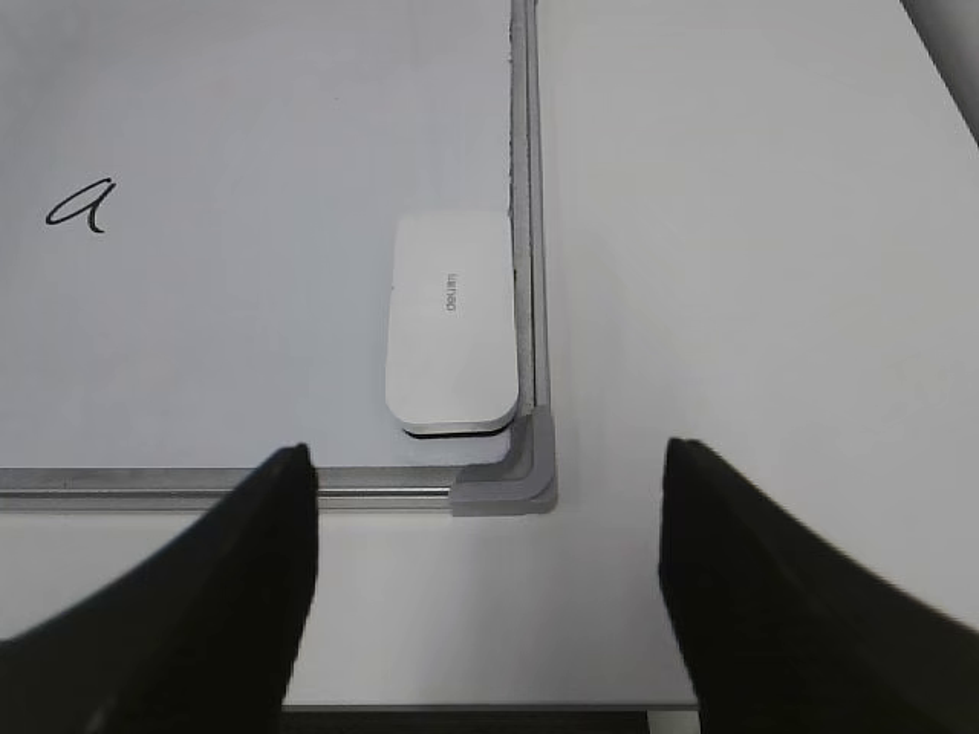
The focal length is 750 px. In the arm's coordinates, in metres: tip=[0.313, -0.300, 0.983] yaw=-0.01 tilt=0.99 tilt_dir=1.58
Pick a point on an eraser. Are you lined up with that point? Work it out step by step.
Eraser: pixel (452, 321)
Going straight down, the gripper lands at: (493, 688)
Error right in the picture ≈ -0.018 m
Error up in the picture ≈ 0.165 m
Picture right, in the arm's axes = (cos(yaw), sin(yaw)) = (cos(-0.01), sin(-0.01)) = (1.000, -0.010)
Picture up, in the arm's axes = (-sin(yaw), cos(yaw)) = (0.010, 1.000)
Move = error right × picture right + error up × picture up = -0.018 × (1.000, -0.010) + 0.165 × (0.010, 1.000) = (-0.016, 0.165) m
New position = tip + move = (0.313, -0.300) + (-0.016, 0.165) = (0.297, -0.135) m
Length of the move = √((-0.016)² + 0.165²) = 0.166 m
Lined up (within 0.02 m)? 0.166 ≥ 0.02, so no
